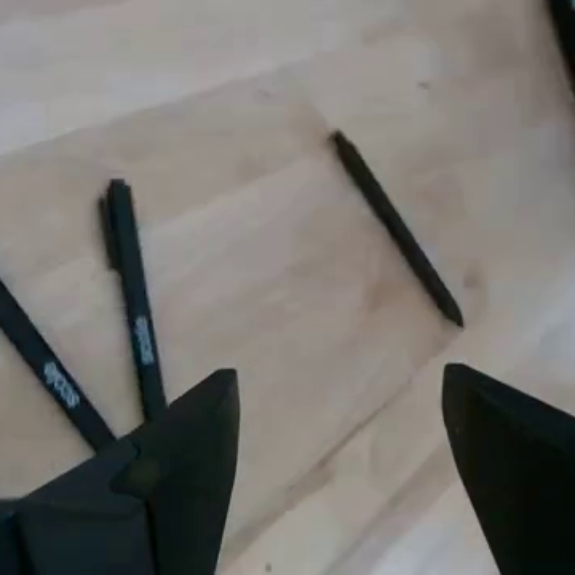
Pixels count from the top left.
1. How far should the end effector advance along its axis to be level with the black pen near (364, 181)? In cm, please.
20.1
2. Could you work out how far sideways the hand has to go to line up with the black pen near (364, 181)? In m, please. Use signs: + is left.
-0.032
